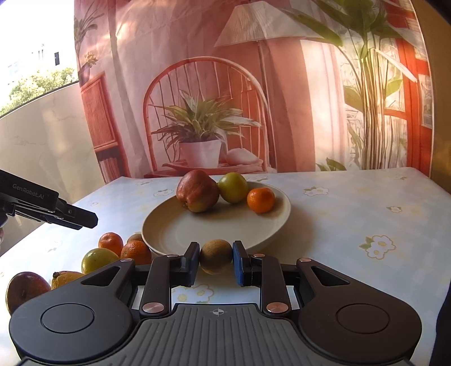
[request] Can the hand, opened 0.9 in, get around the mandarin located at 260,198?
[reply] No
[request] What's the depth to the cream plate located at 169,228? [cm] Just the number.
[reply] 29.3
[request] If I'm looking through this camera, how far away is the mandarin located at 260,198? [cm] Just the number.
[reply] 27.8
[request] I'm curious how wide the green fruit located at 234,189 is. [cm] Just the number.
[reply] 4.4
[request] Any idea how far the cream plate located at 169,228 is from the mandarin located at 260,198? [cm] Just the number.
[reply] 13.3
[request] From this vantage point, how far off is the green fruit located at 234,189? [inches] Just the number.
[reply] 12.3
